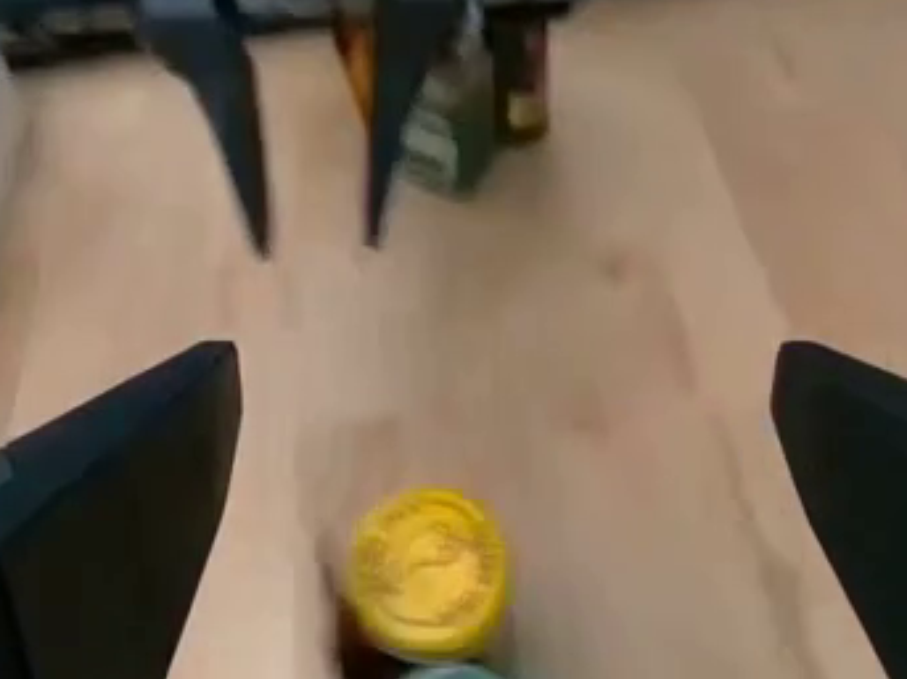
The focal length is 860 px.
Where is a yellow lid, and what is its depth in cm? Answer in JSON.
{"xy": [429, 556], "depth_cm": 24.8}
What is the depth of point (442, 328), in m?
0.421
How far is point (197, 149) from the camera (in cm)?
51.1
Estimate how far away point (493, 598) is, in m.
0.240
